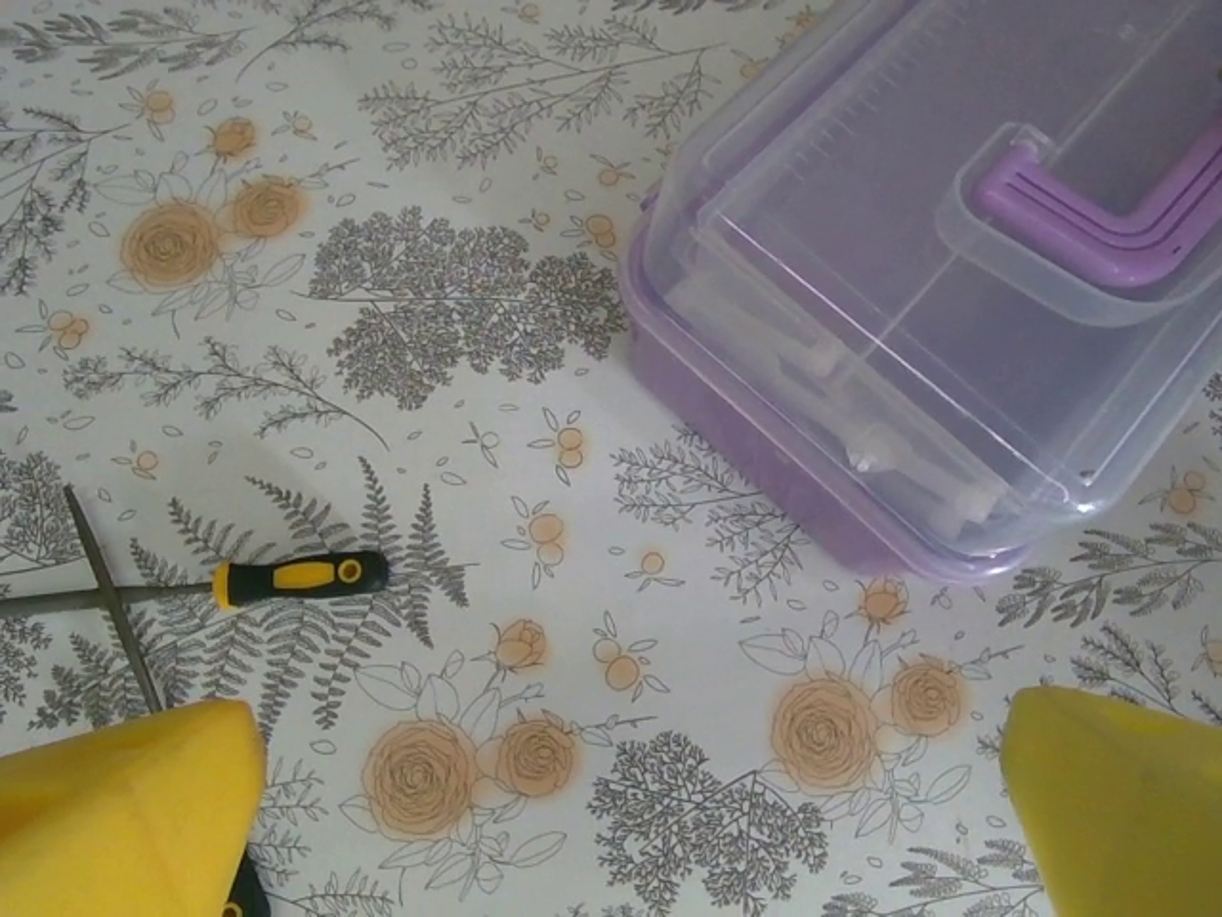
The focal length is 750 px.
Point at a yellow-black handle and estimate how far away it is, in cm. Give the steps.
Position in the image: (337, 574)
Endpoints: (215, 586), (388, 568)
Size in pixels = sqrt((388 - 215)^2 + (586 - 568)^2) = 174 px
Real size: about 6.1 cm
Depth = focal length * real size / size in pixels = 750 * 6.1 / 174 = 26.3 cm
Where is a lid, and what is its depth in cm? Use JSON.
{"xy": [944, 237], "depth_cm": 19.5}
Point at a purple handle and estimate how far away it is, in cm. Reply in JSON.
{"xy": [1127, 253], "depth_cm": 19.0}
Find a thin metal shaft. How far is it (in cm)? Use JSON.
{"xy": [90, 545], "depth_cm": 26.9}
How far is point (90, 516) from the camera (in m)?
0.279
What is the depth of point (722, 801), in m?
0.265
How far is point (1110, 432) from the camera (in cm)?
18.1
